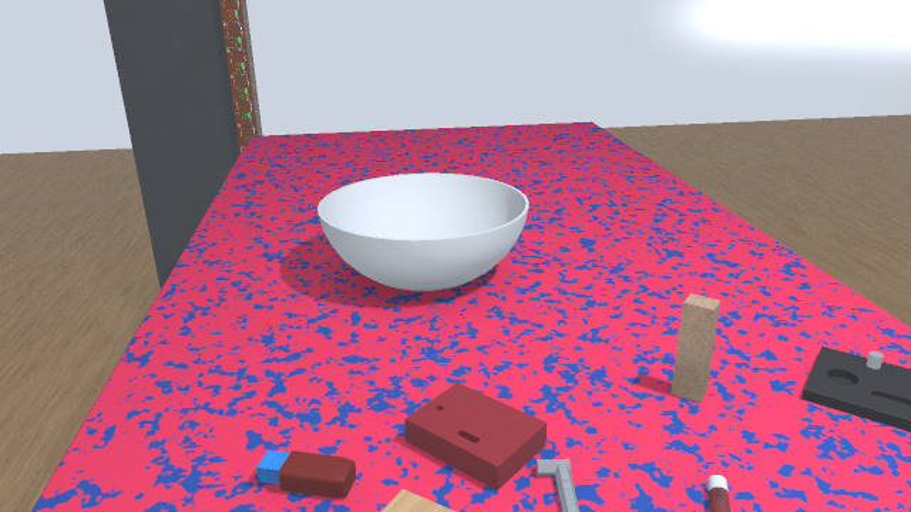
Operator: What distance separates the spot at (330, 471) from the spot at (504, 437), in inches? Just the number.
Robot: 4.1
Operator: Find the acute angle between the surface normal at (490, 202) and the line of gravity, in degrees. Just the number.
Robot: 69
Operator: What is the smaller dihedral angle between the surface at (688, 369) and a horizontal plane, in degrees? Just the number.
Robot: 90
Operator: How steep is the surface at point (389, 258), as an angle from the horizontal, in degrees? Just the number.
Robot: 71
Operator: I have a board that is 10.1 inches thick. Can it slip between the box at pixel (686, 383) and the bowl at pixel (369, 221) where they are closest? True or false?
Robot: false
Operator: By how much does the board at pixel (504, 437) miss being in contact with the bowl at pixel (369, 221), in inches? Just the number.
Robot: 5.3
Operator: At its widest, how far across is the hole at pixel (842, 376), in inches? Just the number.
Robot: 0.8
